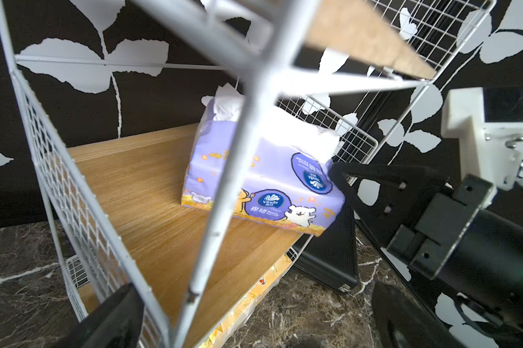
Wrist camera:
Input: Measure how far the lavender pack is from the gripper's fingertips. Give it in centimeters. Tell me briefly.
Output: Roughly 10.9 cm.
